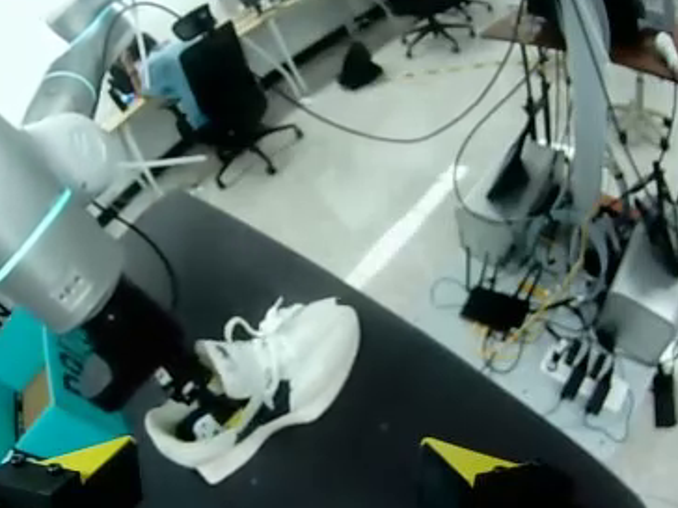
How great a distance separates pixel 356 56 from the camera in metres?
2.66

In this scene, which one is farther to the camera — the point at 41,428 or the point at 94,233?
the point at 41,428

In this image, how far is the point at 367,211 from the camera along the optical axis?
1847 mm

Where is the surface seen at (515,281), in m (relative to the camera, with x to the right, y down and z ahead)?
(0.568, 0.077, 1.174)

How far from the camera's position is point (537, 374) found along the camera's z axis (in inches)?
37.69

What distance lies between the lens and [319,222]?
191.8 centimetres

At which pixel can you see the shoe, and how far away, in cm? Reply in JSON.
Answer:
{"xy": [267, 382], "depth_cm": 40.2}

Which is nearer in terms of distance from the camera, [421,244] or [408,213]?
[421,244]

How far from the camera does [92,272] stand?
0.24 meters

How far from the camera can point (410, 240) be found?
1612mm

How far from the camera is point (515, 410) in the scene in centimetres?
36.4

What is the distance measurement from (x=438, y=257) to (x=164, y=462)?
1245mm

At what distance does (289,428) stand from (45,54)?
315.8cm

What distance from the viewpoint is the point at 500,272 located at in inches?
47.66

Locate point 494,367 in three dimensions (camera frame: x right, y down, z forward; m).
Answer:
(0.450, 0.307, 1.025)

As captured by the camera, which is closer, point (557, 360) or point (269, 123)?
point (557, 360)

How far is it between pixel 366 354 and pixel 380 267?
43.69 inches

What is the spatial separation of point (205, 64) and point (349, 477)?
206.9 cm
